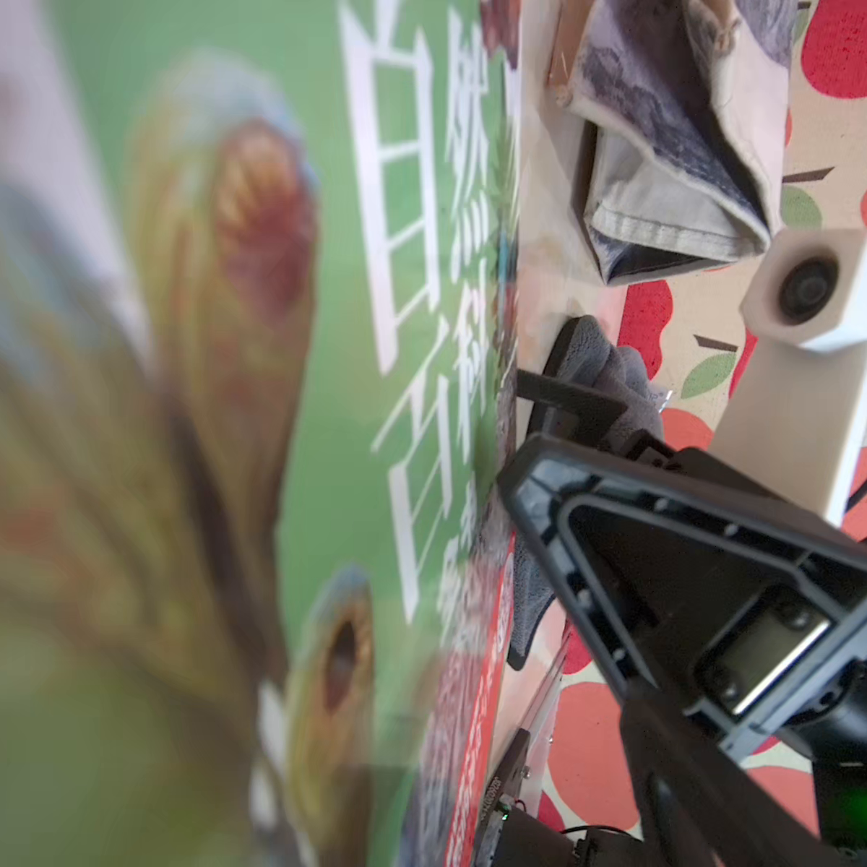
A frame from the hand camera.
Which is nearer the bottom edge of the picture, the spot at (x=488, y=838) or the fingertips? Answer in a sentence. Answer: The spot at (x=488, y=838) is closer to the bottom edge than the fingertips.
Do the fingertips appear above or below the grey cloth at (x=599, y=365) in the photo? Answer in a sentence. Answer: In the photo, the fingertips are below the grey cloth at (x=599, y=365).
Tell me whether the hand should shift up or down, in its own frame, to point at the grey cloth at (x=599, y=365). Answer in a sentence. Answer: It's down in the gripper's frame.
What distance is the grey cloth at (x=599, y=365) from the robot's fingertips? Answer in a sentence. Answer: The gap is 28.0 cm.
